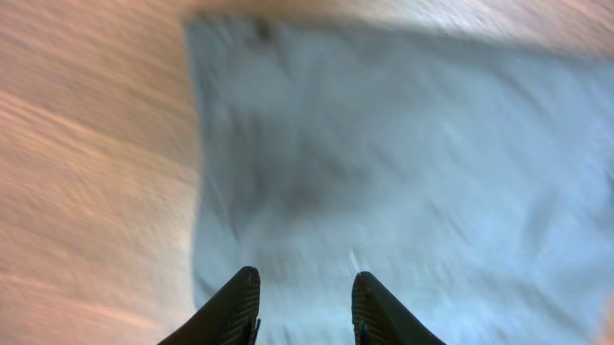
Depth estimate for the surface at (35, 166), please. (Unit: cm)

about 23.4cm

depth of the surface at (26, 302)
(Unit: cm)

about 28.5cm

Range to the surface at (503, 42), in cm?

about 18.9cm

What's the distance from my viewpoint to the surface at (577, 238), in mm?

about 234mm

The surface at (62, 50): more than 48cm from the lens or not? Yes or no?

no

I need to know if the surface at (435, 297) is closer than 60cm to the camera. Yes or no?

yes

